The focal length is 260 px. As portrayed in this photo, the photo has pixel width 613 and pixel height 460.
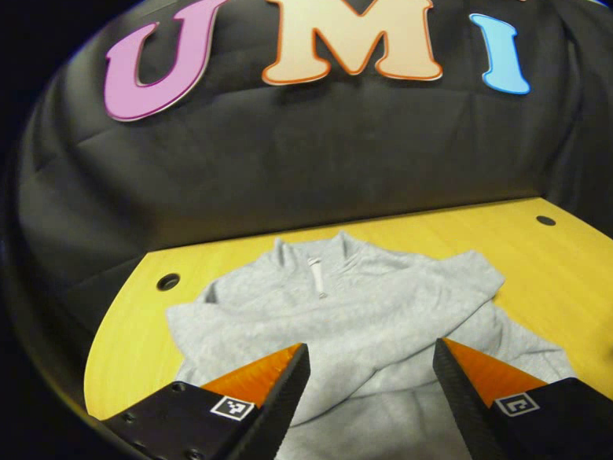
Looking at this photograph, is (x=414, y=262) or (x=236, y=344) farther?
(x=414, y=262)

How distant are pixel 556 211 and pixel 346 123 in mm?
613

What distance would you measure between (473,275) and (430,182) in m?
0.277

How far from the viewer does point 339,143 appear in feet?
1.371

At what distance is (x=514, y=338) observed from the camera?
0.179 meters

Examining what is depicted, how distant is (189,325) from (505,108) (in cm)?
72.8

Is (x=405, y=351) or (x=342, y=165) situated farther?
(x=342, y=165)

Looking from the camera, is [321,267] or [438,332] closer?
[438,332]

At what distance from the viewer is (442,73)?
13.11 inches

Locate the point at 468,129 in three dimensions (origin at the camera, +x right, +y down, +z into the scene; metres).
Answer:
(0.309, -0.240, 0.392)

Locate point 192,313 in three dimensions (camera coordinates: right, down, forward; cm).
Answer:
(-15.8, 11.9, 29.4)

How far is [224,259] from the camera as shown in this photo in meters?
0.453

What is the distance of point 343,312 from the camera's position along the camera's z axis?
24.7 cm

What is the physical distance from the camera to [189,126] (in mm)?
395

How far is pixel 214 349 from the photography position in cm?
21.3

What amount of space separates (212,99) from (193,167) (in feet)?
0.482

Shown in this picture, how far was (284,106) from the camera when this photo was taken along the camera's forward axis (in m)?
0.389

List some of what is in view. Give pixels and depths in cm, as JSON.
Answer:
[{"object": "grey zip-neck sweatshirt", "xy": [370, 321], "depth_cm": 23.4}, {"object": "yellow wooden table", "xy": [573, 266], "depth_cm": 24.8}]
